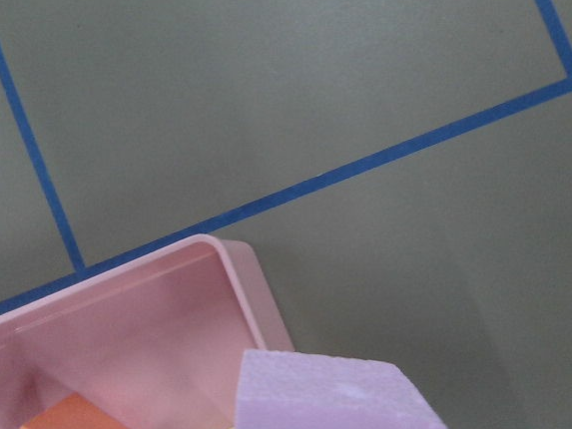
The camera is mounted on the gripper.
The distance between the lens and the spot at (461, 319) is 0.33 m.
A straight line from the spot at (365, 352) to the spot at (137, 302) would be 0.18 m long.
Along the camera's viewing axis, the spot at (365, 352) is 0.34 m out.
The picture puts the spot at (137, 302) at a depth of 0.36 m.
